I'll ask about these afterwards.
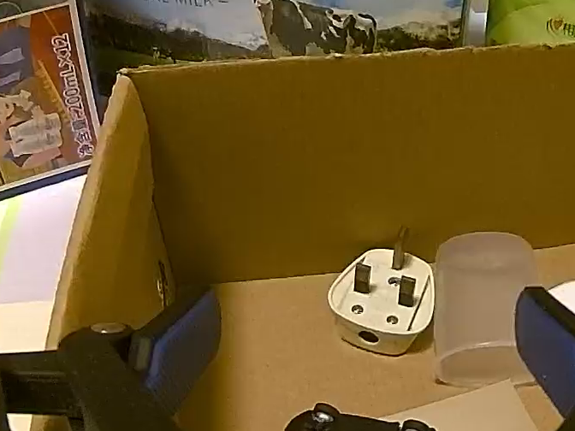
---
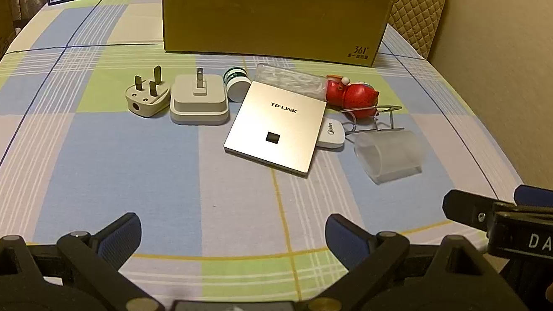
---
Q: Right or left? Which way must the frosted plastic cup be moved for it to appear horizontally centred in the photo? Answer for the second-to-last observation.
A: left
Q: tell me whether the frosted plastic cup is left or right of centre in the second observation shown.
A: right
